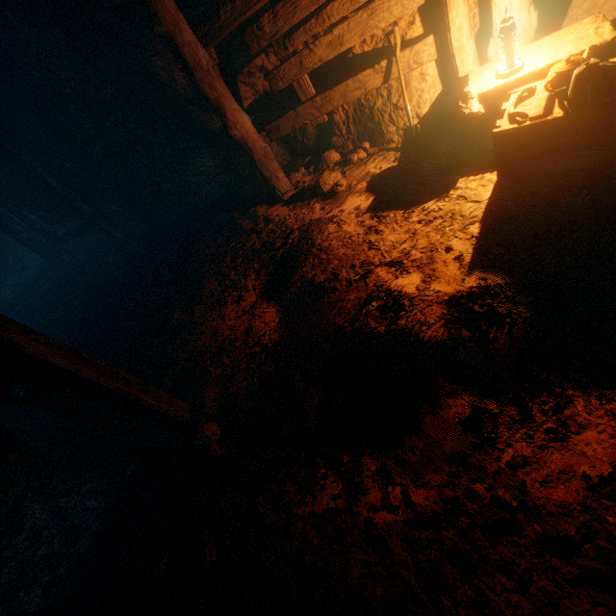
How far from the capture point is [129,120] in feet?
19.2

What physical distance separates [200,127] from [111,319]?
4.07m

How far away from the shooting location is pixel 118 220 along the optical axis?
806 cm

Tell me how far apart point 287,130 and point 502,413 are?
4.60m

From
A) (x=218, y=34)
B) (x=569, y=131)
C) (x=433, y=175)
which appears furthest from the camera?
(x=218, y=34)

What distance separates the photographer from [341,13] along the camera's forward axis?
3.46m

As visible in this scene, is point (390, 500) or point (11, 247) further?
point (11, 247)

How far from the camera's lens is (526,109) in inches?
104

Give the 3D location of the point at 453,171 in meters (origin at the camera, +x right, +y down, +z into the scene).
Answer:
(1.60, -1.49, 3.38)

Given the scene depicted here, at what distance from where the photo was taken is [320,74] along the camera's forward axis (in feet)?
14.8

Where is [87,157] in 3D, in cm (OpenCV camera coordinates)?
(-470, -320, 655)

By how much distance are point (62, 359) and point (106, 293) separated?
5.87 metres

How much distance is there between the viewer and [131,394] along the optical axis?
269 cm

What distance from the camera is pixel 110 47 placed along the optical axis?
15.7 feet

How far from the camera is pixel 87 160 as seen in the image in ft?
21.7

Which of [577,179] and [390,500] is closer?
[390,500]

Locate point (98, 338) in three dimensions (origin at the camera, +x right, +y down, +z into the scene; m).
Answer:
(-3.93, 0.57, 5.79)

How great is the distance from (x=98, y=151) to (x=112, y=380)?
610cm

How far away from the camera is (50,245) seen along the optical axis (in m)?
10.3

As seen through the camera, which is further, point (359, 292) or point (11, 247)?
point (11, 247)

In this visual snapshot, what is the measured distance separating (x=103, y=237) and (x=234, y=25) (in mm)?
8073

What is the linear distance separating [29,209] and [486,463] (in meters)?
11.3

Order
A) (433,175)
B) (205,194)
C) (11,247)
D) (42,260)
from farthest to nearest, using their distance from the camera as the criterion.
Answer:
(42,260) > (11,247) > (205,194) > (433,175)
